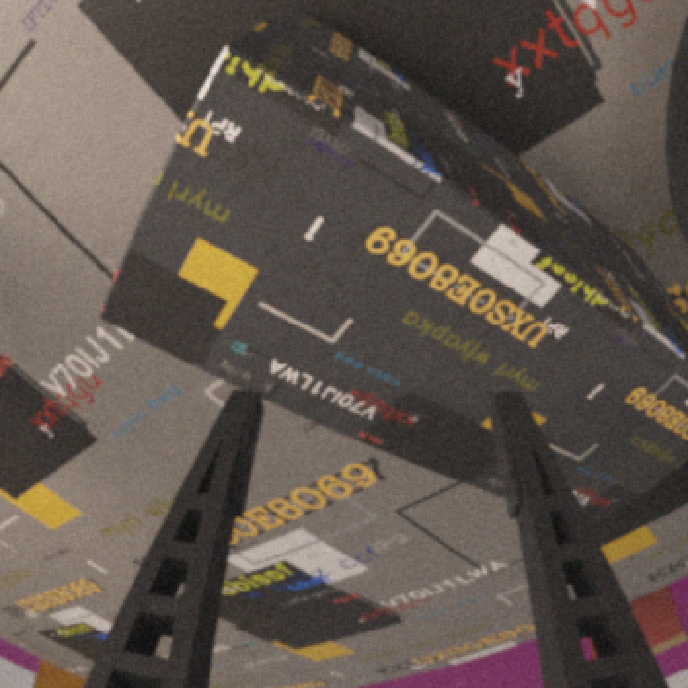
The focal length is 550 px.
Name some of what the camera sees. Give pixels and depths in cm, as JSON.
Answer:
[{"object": "box", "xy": [406, 277], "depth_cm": 10.6}]

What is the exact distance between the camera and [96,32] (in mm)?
156

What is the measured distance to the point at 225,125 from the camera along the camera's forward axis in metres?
0.088

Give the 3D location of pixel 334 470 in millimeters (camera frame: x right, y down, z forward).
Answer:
(-6, 68, 293)

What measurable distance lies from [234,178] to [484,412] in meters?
0.079

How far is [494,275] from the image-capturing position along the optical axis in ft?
0.346

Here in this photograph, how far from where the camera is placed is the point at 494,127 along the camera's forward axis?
176 millimetres

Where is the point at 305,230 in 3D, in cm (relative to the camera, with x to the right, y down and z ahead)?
(-0.7, -2.1, 10.0)

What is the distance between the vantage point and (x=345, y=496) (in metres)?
0.307

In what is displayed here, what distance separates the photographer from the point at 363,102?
4.02 inches

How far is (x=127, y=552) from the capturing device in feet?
1.204

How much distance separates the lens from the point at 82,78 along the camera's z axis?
0.166 meters
